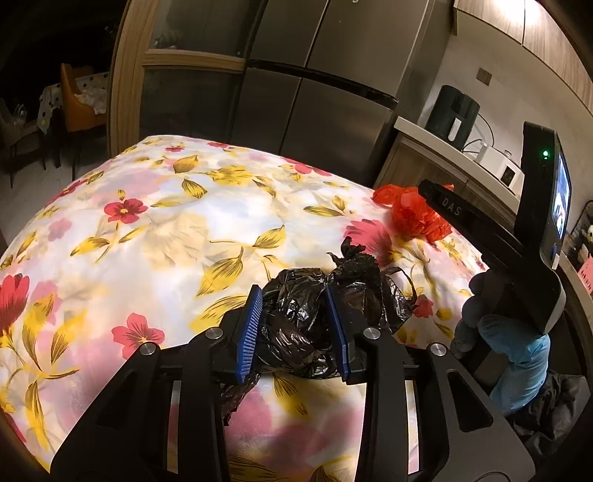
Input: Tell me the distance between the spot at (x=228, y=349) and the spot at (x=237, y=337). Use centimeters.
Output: 0.6 cm
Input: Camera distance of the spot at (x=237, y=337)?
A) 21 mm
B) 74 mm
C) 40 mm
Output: B
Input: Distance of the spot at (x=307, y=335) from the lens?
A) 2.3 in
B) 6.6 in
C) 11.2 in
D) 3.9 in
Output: D
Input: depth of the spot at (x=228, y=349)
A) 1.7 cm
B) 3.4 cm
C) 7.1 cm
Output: C
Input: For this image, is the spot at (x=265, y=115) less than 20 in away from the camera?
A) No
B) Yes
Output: A
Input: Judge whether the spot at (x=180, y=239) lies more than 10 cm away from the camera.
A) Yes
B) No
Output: A
